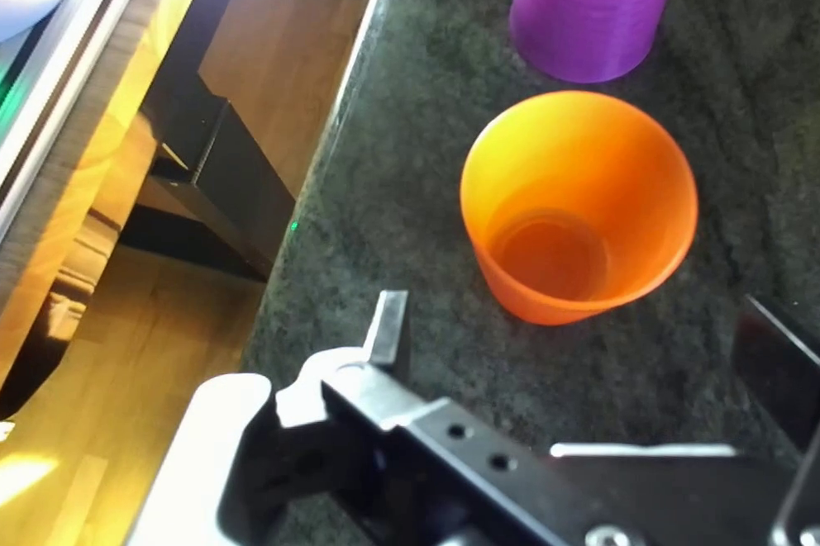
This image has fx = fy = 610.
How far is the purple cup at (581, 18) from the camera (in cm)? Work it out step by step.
True size ≈ 7.4 cm
Endpoints: (508, 18), (660, 18)
Size in pixels = 660 - 508 = 152 px
Depth = focal length × true size / size in pixels = 610 × 7.4 / 152 = 29.7 cm
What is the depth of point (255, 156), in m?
0.717
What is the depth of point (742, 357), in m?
0.155
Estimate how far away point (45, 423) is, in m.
1.164
